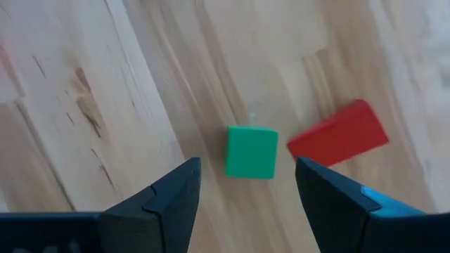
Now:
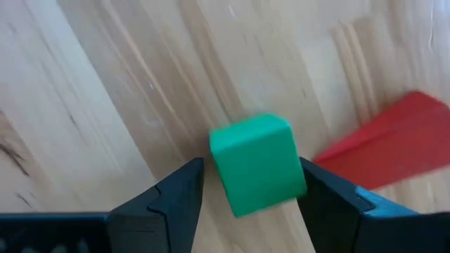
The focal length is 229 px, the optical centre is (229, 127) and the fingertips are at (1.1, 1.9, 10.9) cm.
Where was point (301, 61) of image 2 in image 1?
[281, 77]
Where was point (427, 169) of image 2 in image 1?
[365, 150]
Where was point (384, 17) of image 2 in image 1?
[337, 48]
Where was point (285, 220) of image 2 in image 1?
[269, 187]
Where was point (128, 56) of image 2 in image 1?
[173, 69]
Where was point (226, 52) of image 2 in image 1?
[235, 71]
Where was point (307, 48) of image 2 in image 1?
[285, 70]
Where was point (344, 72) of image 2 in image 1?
[310, 84]
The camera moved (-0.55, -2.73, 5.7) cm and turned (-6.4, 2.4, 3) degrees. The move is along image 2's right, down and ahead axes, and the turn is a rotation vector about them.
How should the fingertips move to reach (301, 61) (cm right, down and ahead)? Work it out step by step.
In image 1: (281, 77)
Lens distortion: small
Corrected for the turn = (281, 77) rotated by (6.4, -2.4, -3) degrees = (269, 47)
Disparity in x = 269 - 301 = -32 px
Pixels from centre = 269 - 229 = 40 px
Depth = (focal length × move right - pixels from centre × move ahead) / disparity = (229 × (-0.55) - 40 × 5.7) / (-32) = (-125.95 - 228) / (-32) = -353.95 / (-32) = 11.1 cm
Right of the camera = (x - centre x) × depth / focal length = (301 - 229) × 11.1 / 229 = 3.5 cm
Down from the camera = (y - centre y) × depth / focal length = (61 - 127) × 11.1 / 229 = -3.2 cm
From the fingertips = (right, down, depth) - fingertips = (3.5, -3.2, 11.1) - (1.1, 1.9, 10.9) = (2.4, -5.1, 0.2) cm
Would closing now pinch that exact spot? no
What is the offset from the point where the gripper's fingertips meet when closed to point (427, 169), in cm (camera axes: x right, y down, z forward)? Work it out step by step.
In image 1: (365, 150)
Lens distortion: small
Corrected for the turn = (365, 150) rotated by (6.4, -2.4, -3) degrees = (352, 117)
Disparity in x = 352 - 427 = -75 px
Pixels from centre = 352 - 229 = 123 px
Depth = (focal length × move right - pixels from centre × move ahead) / disparity = (229 × (-0.55) - 123 × 5.7) / (-75) = (-125.95 - 701.1) / (-75) = -827.05 / (-75) = 11.0 cm
Right of the camera = (x - centre x) × depth / focal length = (427 - 229) × 11.0 / 229 = 9.5 cm
Down from the camera = (y - centre y) × depth / focal length = (169 - 127) × 11.0 / 229 = 2.0 cm
From the fingertips = (right, down, depth) - fingertips = (9.5, 2.0, 11.0) - (1.1, 1.9, 10.9) = (8.4, 0.1, 0.1) cm
Would closing now pinch that exact spot? no
